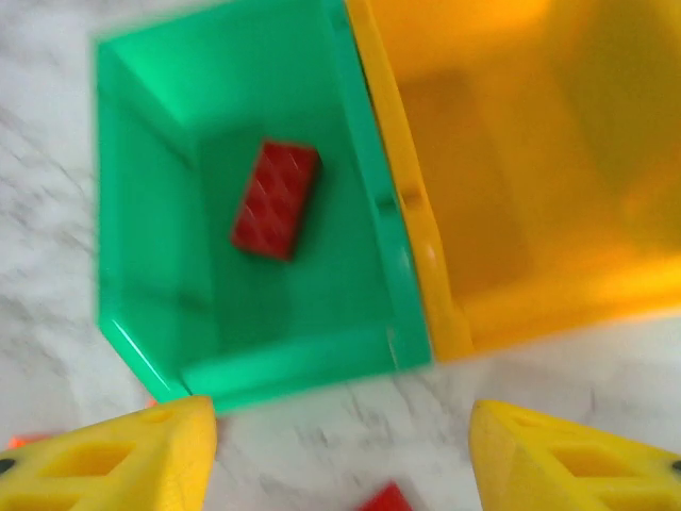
Q: Is the red brick @ (275, 198) less than 0.05 m in width?
A: yes
Q: If the red brick @ (275, 198) were slid to the containers @ (267, 352), which way would it move in the image, down or up?
A: down
